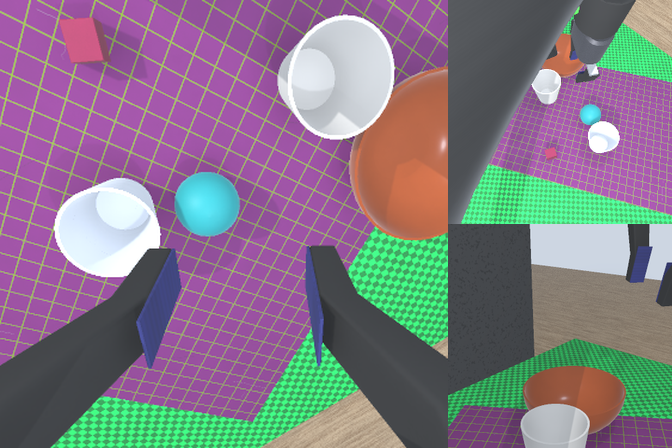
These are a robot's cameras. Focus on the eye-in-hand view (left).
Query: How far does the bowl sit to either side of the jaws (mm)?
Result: 207 right
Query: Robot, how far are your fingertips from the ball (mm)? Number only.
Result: 231
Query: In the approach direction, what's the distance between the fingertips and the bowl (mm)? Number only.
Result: 331
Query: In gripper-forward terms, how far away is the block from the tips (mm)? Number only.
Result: 236
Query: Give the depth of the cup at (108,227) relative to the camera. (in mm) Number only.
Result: 379
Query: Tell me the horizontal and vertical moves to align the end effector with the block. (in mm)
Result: 142 left; 68 up
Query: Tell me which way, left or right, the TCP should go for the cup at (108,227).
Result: left
